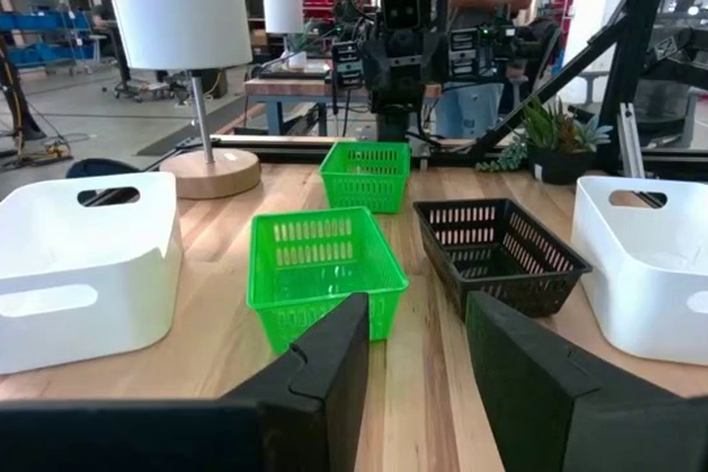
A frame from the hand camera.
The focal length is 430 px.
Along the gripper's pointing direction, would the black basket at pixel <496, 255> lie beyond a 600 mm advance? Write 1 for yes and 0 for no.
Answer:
0
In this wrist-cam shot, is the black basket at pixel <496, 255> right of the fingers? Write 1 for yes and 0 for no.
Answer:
1
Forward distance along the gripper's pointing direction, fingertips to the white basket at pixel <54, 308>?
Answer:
162 mm
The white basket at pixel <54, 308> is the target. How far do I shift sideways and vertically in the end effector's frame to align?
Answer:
Left 242 mm / down 90 mm
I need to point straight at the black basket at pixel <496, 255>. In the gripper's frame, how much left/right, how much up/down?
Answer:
Right 112 mm / down 121 mm
